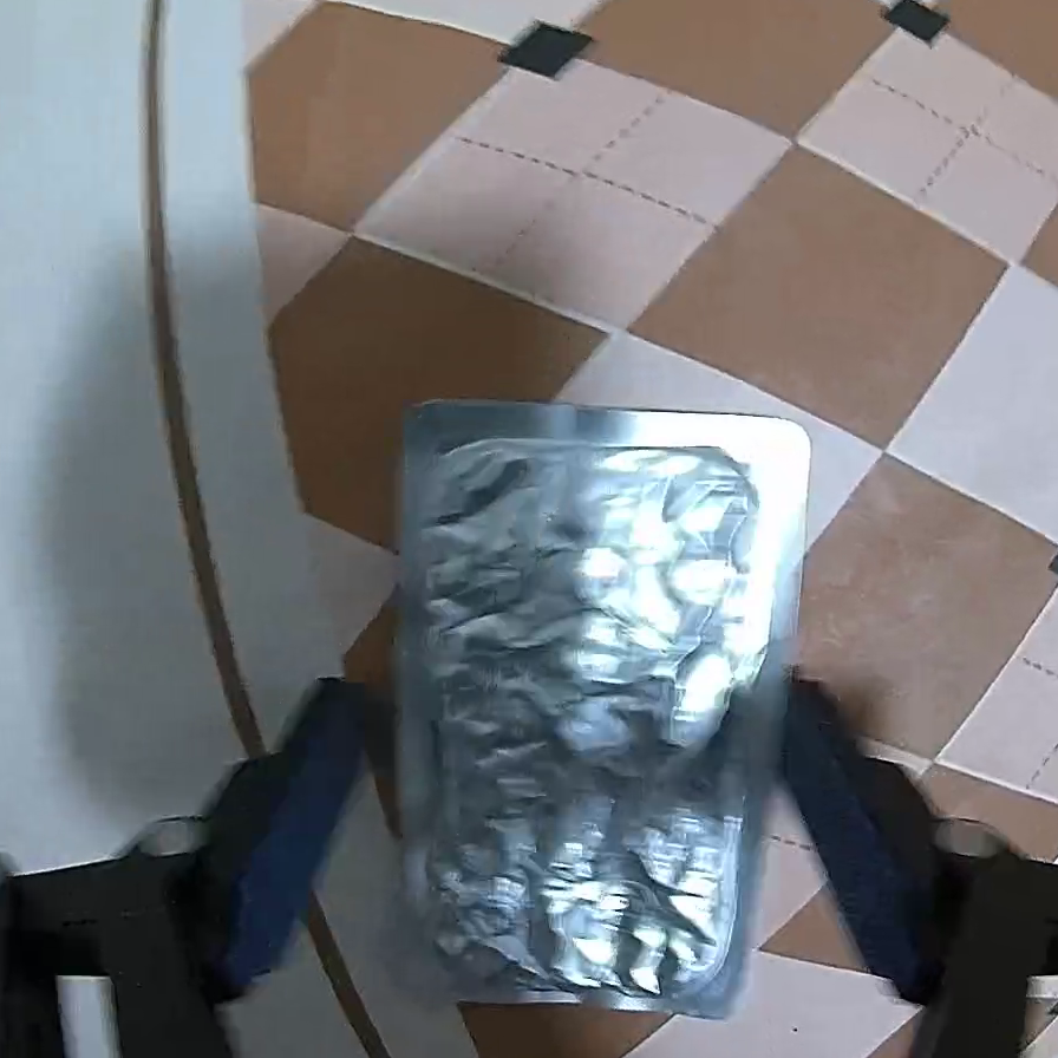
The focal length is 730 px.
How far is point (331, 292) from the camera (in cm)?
11.3
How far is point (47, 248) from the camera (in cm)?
11.2
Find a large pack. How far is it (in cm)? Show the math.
Position in the image: (592, 705)
Endpoints: (397, 695), (780, 720)
Size in pixels = √((780 - 397)² + (720 - 695)²) = 384 px
Real size ≈ 6.1 cm
Depth = focal length × real size / size in pixels = 730 × 6.1 / 384 = 11.6 cm
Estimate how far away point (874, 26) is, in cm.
11.2
